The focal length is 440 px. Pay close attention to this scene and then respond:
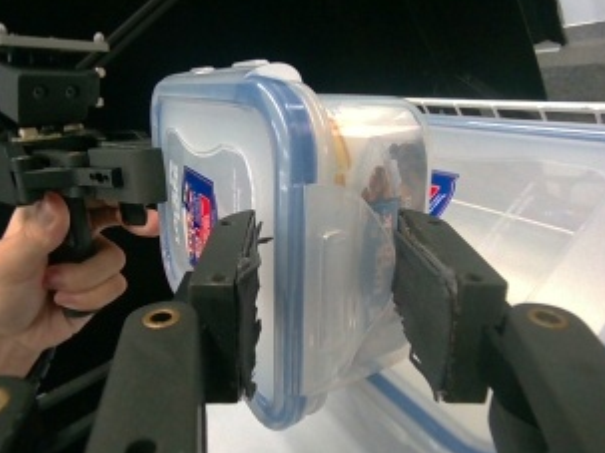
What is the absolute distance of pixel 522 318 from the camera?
0.225 ft

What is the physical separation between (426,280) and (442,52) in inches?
46.75

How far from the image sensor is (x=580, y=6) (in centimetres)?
158.3

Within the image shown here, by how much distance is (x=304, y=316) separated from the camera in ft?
0.322

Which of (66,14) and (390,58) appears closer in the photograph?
(66,14)

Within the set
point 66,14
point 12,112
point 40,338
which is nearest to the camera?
point 12,112

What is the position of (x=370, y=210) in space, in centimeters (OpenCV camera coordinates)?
(1.5, -0.4, 9.8)

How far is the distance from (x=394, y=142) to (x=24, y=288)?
0.225 meters

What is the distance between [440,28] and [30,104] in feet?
3.505

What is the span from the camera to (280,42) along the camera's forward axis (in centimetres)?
124.3

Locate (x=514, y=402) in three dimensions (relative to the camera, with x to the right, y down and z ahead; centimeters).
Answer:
(3.2, 2.6, 6.6)

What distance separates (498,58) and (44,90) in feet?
3.411

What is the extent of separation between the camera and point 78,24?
3.370 ft

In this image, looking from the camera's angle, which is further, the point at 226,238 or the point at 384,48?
the point at 384,48

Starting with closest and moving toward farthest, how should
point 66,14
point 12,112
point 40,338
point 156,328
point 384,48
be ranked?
point 156,328 → point 12,112 → point 40,338 → point 66,14 → point 384,48

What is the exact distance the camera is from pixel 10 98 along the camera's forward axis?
22.1 cm

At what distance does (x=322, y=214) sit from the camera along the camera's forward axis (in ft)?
0.304

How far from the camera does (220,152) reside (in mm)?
139

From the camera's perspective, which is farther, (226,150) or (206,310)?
(226,150)

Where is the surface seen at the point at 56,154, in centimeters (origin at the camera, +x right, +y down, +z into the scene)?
(-11.7, -3.4, 20.1)

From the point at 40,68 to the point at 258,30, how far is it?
1.084 m

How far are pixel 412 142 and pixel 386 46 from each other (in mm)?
1314

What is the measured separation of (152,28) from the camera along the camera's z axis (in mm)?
1095
